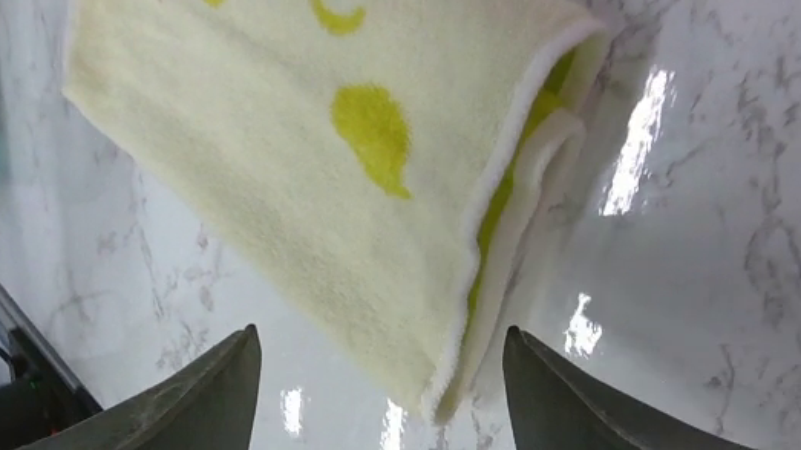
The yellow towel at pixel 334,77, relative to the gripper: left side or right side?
Left.

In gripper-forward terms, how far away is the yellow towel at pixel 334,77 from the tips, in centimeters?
7.3 centimeters.

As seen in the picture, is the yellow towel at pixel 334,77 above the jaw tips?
Yes.

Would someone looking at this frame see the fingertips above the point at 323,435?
Yes.

